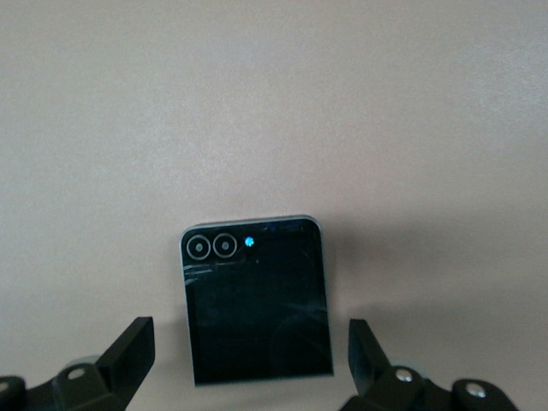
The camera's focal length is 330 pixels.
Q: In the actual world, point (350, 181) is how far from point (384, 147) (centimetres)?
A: 2.6 cm
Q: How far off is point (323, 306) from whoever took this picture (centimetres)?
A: 16.8 cm
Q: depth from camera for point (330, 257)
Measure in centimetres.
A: 17.9 cm
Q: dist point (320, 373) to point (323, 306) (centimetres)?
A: 3.5 cm
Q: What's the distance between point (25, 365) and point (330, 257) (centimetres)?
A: 18.3 cm
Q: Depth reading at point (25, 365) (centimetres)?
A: 18.6 cm
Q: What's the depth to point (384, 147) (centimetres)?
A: 17.7 cm
